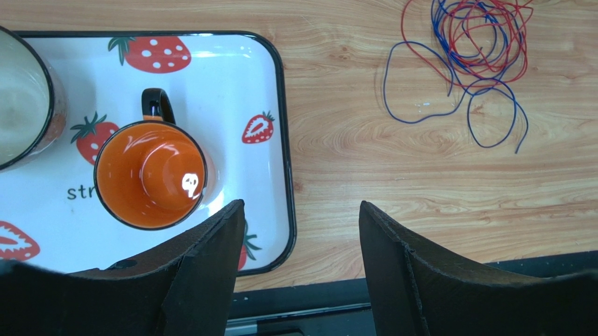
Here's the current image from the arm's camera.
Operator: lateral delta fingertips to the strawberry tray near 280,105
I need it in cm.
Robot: Left: 2.6 centimetres
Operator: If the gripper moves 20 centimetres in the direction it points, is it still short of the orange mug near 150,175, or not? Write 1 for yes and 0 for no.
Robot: 0
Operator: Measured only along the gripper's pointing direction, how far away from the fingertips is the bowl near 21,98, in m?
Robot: 0.159 metres
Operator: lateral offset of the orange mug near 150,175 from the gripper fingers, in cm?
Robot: Left: 16.0 centimetres
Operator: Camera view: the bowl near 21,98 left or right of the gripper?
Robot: Left
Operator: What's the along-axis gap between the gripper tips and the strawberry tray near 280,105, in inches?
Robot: 7.6 inches
